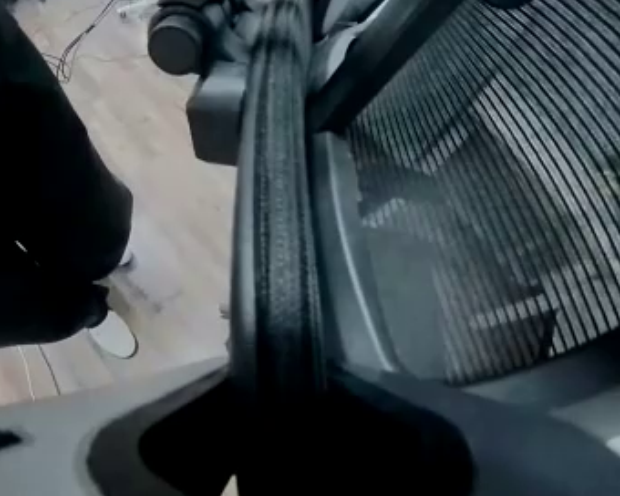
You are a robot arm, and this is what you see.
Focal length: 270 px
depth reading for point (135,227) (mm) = 1052
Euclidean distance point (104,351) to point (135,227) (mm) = 519
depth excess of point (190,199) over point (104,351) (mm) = 307
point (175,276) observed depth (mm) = 1027
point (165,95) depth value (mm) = 1355
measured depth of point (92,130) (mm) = 1161
